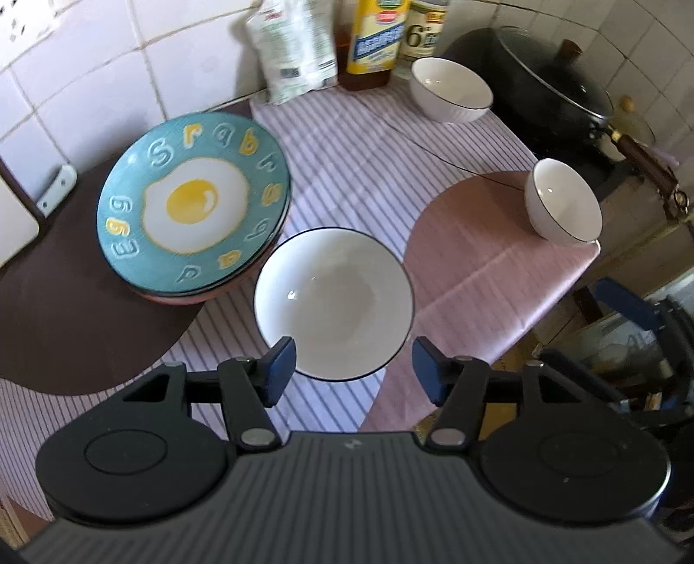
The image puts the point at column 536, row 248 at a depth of 36.0 cm.
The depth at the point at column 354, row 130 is 38.7 cm.
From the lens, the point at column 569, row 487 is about 3.9 cm away.
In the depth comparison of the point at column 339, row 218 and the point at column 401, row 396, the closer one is the point at column 401, row 396.
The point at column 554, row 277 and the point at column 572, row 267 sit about 4.3 cm from each other.
